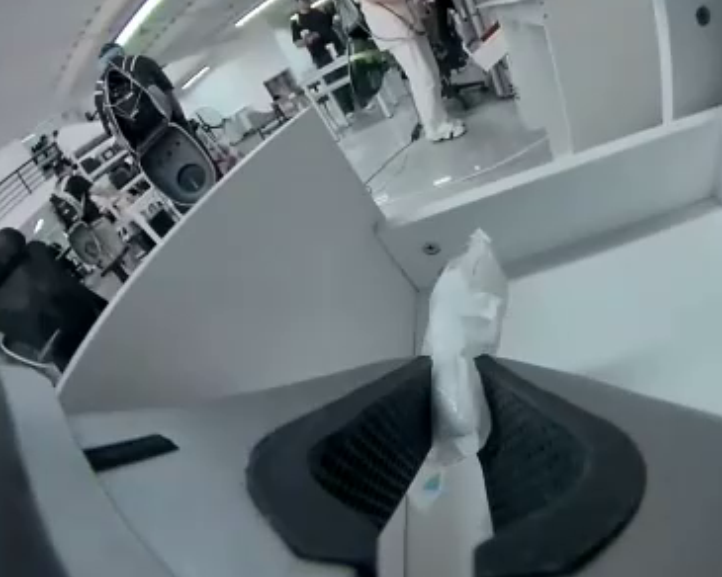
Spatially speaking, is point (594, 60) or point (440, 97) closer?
point (594, 60)

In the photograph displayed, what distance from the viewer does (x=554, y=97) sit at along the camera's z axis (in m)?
0.75

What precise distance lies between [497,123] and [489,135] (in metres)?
0.17

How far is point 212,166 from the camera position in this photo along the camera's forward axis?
1.27m

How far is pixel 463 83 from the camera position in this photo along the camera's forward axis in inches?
84.11

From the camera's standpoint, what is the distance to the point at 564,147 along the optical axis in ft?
2.88

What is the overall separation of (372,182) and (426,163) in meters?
0.40

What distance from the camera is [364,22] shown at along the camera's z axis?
1353 mm

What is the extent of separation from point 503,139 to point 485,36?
23.61 inches

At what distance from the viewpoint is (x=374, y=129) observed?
2811mm

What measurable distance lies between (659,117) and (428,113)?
1469mm

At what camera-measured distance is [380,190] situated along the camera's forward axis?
1826 mm

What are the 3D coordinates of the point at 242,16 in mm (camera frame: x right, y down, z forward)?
(-2614, -4730, 4244)

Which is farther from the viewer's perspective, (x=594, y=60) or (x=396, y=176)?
(x=396, y=176)

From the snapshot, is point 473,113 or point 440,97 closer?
point 440,97

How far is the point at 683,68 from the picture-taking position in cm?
9.6

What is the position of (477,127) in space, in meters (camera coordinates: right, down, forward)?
(0.746, -1.073, 1.694)
